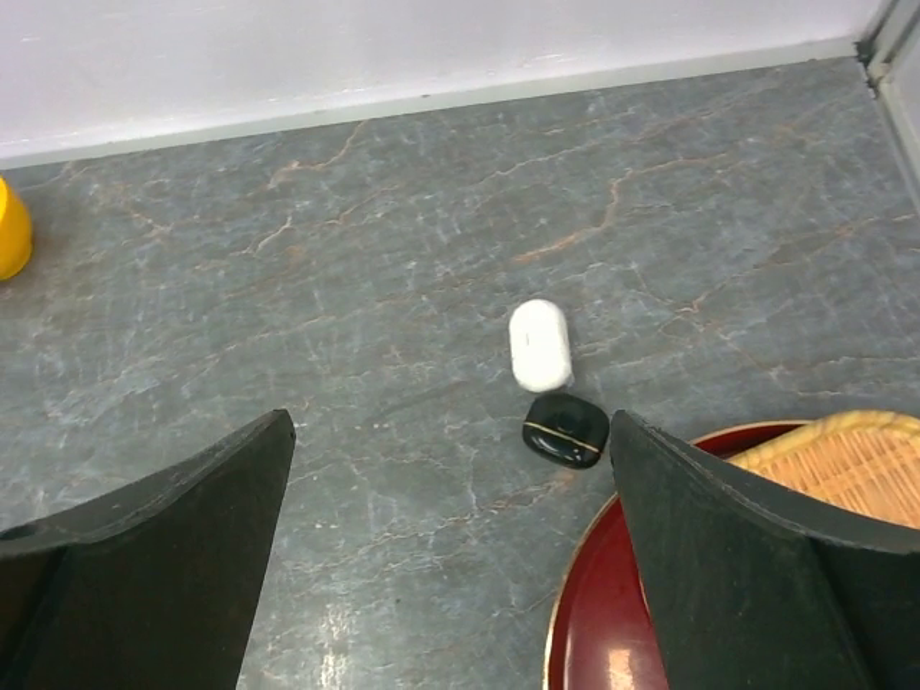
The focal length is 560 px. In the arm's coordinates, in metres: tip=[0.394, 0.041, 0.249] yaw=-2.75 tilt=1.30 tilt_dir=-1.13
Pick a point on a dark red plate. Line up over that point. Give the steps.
Dark red plate: at (575, 634)
Going straight down, the gripper lands at: (513, 530)
Error right in the picture ≈ 0.034 m
Error up in the picture ≈ -0.060 m
Picture right, in the arm's axes = (cos(yaw), sin(yaw)) = (cos(-2.75), sin(-2.75)) = (-0.924, -0.382)
Picture up, in the arm's axes = (-sin(yaw), cos(yaw)) = (0.382, -0.924)
Move = error right × picture right + error up × picture up = 0.034 × (-0.924, -0.382) + (-0.060) × (0.382, -0.924) = (-0.054, 0.042) m
New position = tip + move = (0.394, 0.041) + (-0.054, 0.042) = (0.340, 0.083) m
Distance to move = √((-0.054)² + 0.042²) = 0.068 m
Already lined up (within 0.02 m)? 0.068 ≥ 0.02, so no
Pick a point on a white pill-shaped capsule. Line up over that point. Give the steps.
White pill-shaped capsule: at (541, 345)
Going straight down, the gripper lands at: (513, 530)
Error right in the picture ≈ 0.026 m
Error up in the picture ≈ 0.115 m
Picture right, in the arm's axes = (cos(yaw), sin(yaw)) = (cos(-2.75), sin(-2.75)) = (-0.924, -0.382)
Picture up, in the arm's axes = (-sin(yaw), cos(yaw)) = (0.382, -0.924)
Move = error right × picture right + error up × picture up = 0.026 × (-0.924, -0.382) + 0.115 × (0.382, -0.924) = (0.020, -0.116) m
New position = tip + move = (0.394, 0.041) + (0.020, -0.116) = (0.414, -0.075) m
Distance to move = √(0.020² + (-0.116)²) = 0.118 m
Already lined up (within 0.02 m)? 0.118 ≥ 0.02, so no
